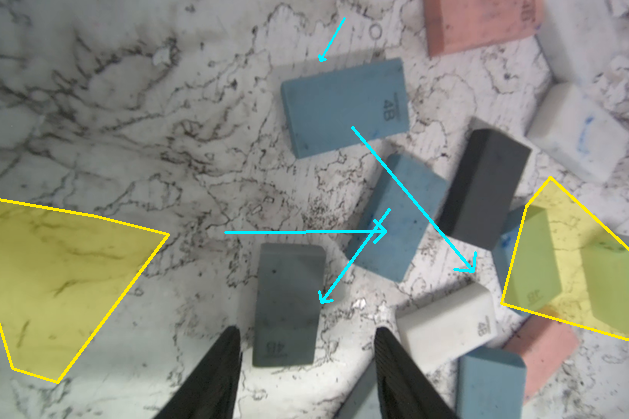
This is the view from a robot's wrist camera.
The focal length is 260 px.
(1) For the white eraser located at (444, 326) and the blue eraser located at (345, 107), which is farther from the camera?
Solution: The white eraser
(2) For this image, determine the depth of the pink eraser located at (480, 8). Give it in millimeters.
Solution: 91 mm
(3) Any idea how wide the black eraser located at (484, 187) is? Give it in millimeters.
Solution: 25 mm
